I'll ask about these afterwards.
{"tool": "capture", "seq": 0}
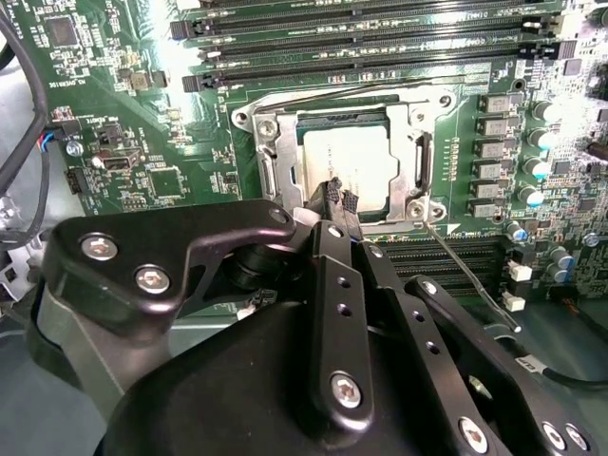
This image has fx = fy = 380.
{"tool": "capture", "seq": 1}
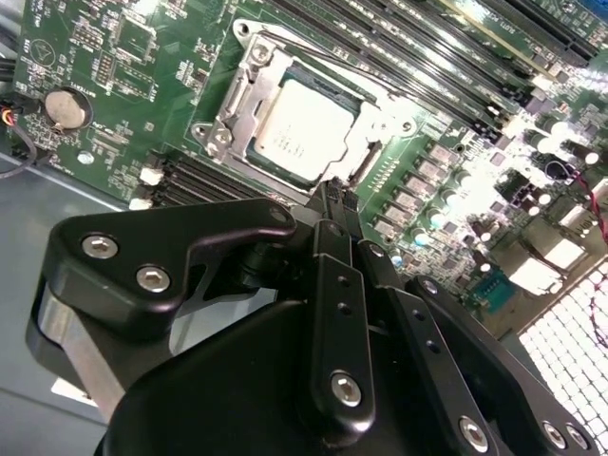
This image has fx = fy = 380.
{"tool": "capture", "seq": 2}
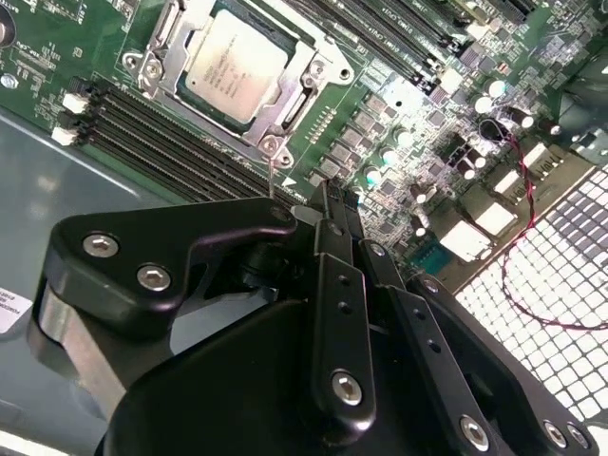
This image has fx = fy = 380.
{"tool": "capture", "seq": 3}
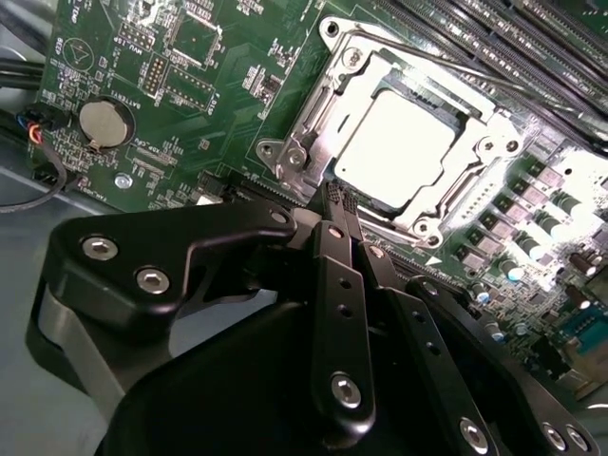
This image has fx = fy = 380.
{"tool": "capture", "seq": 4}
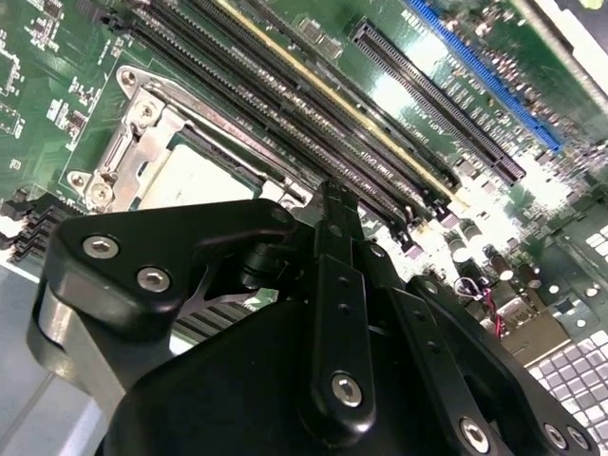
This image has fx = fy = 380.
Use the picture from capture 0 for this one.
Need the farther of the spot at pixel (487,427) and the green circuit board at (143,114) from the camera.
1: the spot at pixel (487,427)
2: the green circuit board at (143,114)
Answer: 2: the green circuit board at (143,114)
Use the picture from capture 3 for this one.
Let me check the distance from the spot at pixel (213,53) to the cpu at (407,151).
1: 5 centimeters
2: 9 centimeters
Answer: 2: 9 centimeters
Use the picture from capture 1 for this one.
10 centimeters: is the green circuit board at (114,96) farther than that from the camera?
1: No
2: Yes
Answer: 2: Yes
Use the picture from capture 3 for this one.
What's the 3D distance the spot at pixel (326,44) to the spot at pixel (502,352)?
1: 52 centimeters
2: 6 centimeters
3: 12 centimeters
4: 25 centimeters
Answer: 3: 12 centimeters
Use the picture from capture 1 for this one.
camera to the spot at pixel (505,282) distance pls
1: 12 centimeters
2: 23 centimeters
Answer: 2: 23 centimeters
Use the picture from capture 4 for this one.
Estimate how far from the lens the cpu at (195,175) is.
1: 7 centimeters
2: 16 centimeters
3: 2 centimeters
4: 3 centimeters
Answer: 2: 16 centimeters
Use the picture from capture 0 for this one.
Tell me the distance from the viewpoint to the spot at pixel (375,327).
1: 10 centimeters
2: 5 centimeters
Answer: 1: 10 centimeters
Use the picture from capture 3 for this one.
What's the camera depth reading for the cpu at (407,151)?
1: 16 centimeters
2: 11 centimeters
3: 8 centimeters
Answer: 1: 16 centimeters
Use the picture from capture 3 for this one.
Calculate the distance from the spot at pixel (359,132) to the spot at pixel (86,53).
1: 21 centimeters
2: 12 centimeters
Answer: 2: 12 centimeters
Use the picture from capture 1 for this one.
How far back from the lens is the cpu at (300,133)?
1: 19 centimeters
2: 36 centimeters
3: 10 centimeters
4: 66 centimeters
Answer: 1: 19 centimeters
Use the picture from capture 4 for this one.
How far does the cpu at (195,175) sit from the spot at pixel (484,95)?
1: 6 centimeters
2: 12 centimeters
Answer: 2: 12 centimeters
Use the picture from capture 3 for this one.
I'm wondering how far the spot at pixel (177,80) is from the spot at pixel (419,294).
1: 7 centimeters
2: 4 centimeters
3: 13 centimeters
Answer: 3: 13 centimeters
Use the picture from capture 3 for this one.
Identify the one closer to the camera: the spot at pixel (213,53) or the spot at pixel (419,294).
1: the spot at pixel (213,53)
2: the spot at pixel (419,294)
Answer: 2: the spot at pixel (419,294)
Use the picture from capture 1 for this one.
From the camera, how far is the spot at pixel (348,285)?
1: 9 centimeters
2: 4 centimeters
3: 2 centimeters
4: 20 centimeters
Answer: 1: 9 centimeters
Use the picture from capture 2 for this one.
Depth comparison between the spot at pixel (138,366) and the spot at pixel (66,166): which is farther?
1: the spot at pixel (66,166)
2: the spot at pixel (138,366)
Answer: 1: the spot at pixel (66,166)
